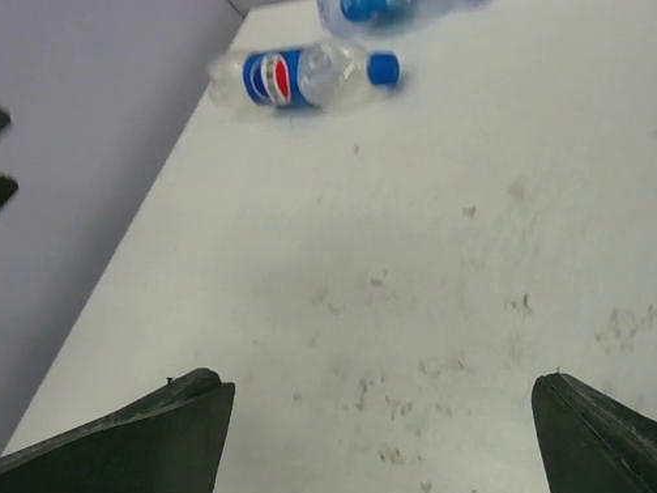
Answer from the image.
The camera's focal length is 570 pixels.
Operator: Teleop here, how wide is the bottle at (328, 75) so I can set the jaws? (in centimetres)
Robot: Roughly 5.6 centimetres.
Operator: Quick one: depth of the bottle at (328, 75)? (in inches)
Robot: Roughly 21.3 inches.
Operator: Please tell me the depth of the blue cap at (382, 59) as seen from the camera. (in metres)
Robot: Roughly 0.520 metres.
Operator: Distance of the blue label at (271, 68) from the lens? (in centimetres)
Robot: Roughly 57.0 centimetres.
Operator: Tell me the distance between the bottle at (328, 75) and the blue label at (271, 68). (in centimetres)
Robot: Roughly 7.0 centimetres.
